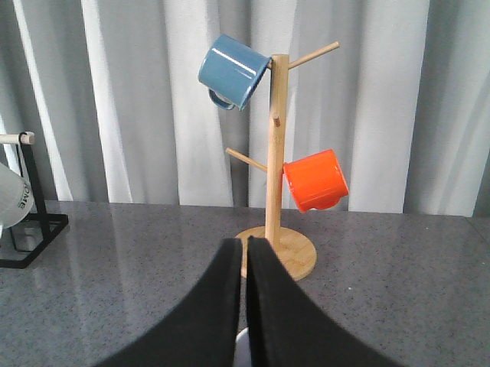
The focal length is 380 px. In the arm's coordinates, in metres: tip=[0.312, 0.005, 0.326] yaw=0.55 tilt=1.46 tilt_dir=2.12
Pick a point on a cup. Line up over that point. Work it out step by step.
Cup: pixel (232, 70)
Spot straight below the gripper: below the picture
Error right in the picture ≈ -0.019 m
Error up in the picture ≈ 0.360 m
Picture right, in the arm's axes = (cos(yaw), sin(yaw)) = (cos(0.55), sin(0.55)) = (0.853, 0.523)
Picture up, in the arm's axes = (-sin(yaw), cos(yaw)) = (-0.523, 0.853)
Move = error right × picture right + error up × picture up = -0.019 × (0.853, 0.523) + 0.360 × (-0.523, 0.853) = (-0.204, 0.297) m
Goal = tip + move = (0.312, 0.005) + (-0.204, 0.297) = (0.108, 0.302) m
Length of the move = √((-0.204)² + 0.297²) = 0.360 m
Already lined up (within 0.02 m)? 0.360 ≥ 0.02, so no
